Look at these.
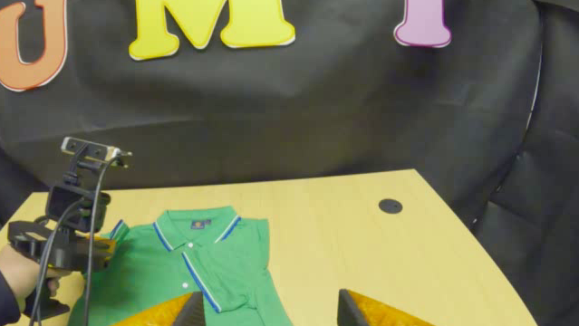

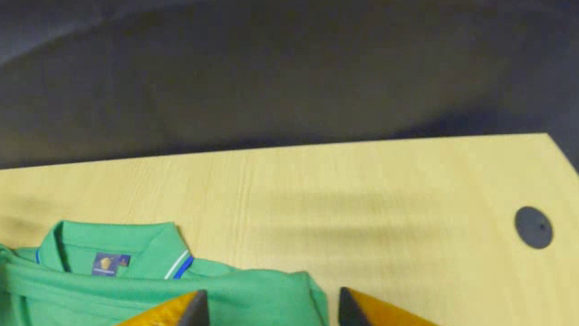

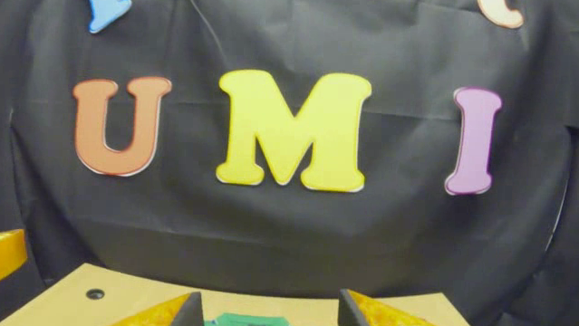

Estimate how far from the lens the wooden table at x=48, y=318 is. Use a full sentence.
The distance from the camera to the wooden table at x=48, y=318 comes out to 0.399 m.

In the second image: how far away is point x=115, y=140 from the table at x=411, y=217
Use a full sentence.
The straight-line distance between the table at x=411, y=217 and point x=115, y=140 is 0.343 m.

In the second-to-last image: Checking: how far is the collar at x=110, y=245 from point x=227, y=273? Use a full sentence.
The actual distance between the collar at x=110, y=245 and point x=227, y=273 is close to 0.123 m.

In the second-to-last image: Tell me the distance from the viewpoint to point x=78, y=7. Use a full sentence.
Relative to the camera, point x=78, y=7 sits at a depth of 0.174 m.

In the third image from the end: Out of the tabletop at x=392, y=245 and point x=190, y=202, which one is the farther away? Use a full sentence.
Of the tabletop at x=392, y=245 and point x=190, y=202, the more remote from the camera is point x=190, y=202.

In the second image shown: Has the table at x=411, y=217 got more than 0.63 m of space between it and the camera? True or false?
false

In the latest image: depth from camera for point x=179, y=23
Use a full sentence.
The range from the camera to point x=179, y=23 is 0.668 m.

